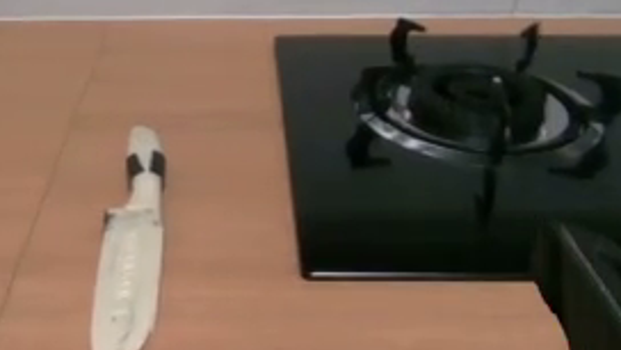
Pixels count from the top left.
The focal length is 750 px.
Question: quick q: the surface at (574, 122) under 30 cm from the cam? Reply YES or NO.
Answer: NO

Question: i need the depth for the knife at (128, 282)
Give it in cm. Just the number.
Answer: 44.8

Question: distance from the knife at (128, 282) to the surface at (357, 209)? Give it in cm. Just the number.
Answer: 18.0

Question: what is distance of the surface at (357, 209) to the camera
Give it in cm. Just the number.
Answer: 54.8

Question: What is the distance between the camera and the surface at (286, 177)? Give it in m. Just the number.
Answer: 0.578

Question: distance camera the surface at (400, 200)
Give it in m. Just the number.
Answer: 0.561

